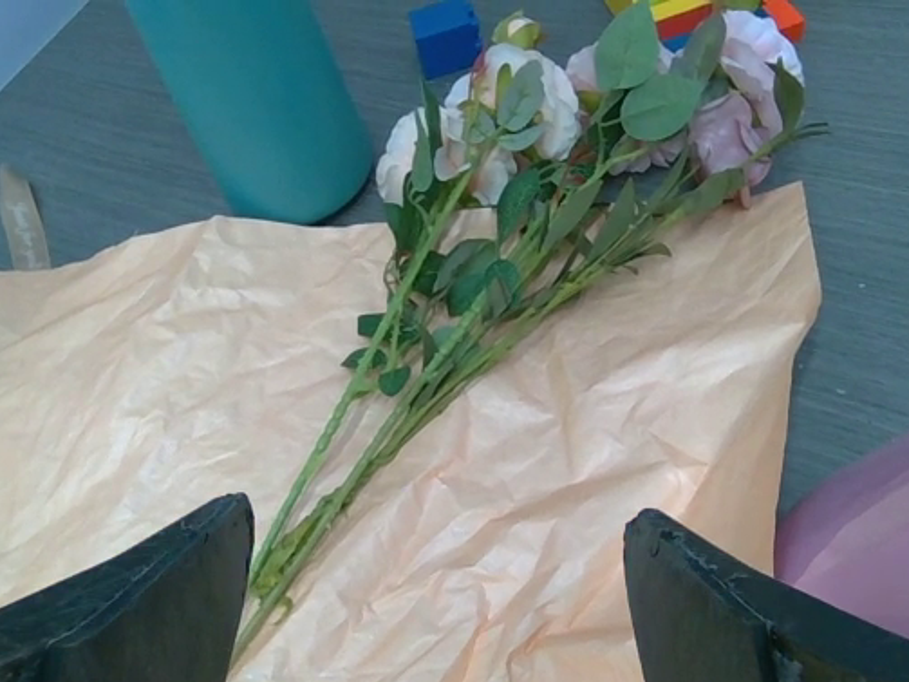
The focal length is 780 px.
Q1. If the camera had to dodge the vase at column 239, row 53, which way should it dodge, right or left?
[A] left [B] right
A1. [B]

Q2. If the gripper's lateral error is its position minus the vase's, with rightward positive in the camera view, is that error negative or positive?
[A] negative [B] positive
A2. [B]

